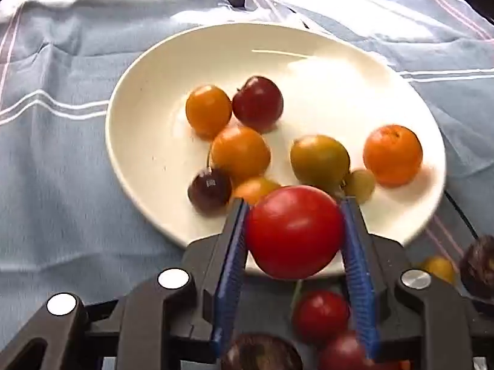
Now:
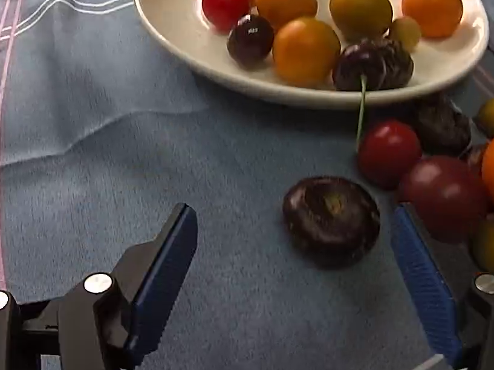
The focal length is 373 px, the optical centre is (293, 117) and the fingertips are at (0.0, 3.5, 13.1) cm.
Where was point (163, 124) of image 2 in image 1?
[124, 268]
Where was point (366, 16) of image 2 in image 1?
[324, 169]
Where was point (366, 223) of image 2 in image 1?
out of view
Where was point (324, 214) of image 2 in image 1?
out of view
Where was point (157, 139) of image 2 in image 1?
[119, 281]
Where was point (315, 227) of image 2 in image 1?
out of view
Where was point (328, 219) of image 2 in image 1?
out of view
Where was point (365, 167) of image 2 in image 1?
[297, 329]
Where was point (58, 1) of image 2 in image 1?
[37, 102]
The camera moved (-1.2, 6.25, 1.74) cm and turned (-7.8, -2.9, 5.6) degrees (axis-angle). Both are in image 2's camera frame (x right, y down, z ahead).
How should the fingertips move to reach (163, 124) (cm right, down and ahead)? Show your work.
Same point in image 1: (124, 268)
Lens distortion: too large to triangulate
Estimated depth ≈ 18.0 cm
Right of the camera ≈ -6.5 cm
Down from the camera ≈ 0.4 cm
From the fingertips = (right, down, depth) - fingertips = (-6.5, 0.4, 18.0) - (0.0, 3.5, 13.1) = (-6.5, -3.1, 4.9) cm
Between the fingers? no
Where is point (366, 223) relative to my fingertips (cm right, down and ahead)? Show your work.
Same point in image 1: out of view, so can't triangulate
Estimated depth ≈ 14.5 cm
Right of the camera ≈ 3.0 cm
Down from the camera ≈ 4.3 cm
From the fingertips = (right, down, depth) - fingertips = (3.0, 4.3, 14.5) - (0.0, 3.5, 13.1) = (3.0, 0.8, 1.4) cm
Between the fingers? maybe
